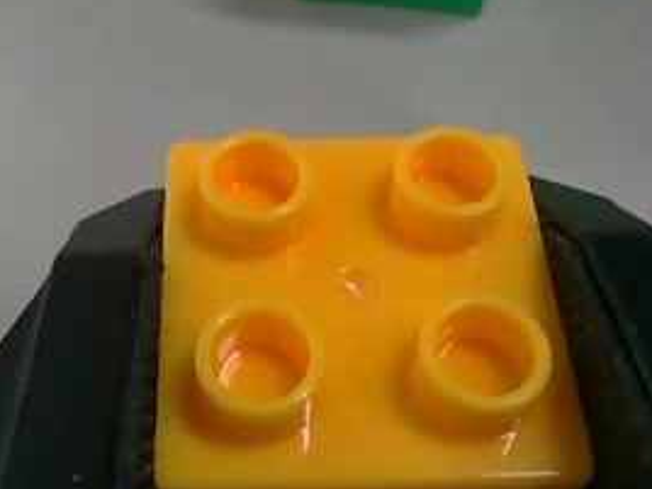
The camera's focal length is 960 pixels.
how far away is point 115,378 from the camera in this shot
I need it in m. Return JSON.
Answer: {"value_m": 0.069}
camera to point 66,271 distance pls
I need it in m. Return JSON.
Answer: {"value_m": 0.080}
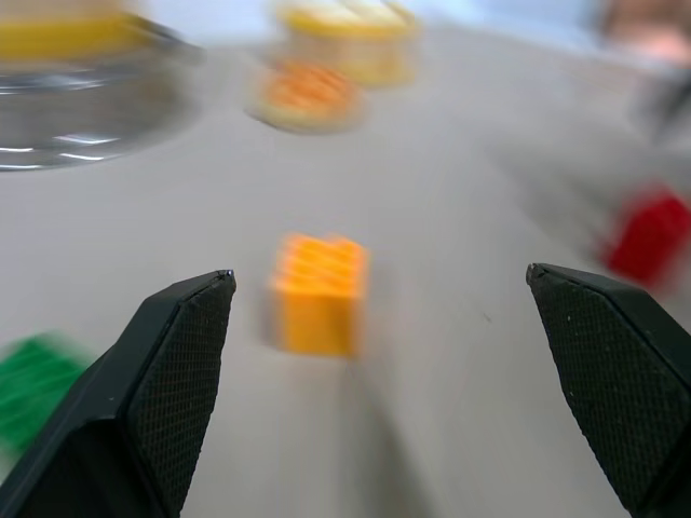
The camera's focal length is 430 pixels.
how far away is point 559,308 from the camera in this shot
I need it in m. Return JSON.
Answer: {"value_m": 0.089}
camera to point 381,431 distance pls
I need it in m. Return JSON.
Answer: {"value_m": 0.157}
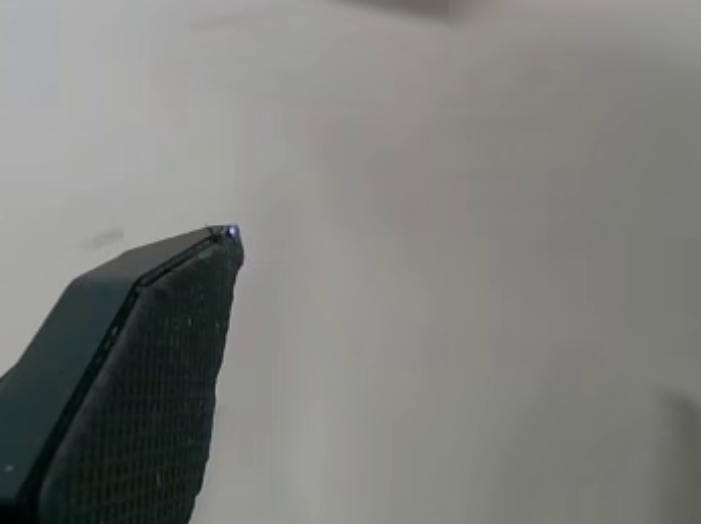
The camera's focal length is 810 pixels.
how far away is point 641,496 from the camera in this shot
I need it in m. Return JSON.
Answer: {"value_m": 0.113}
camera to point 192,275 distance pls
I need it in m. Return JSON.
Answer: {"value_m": 0.088}
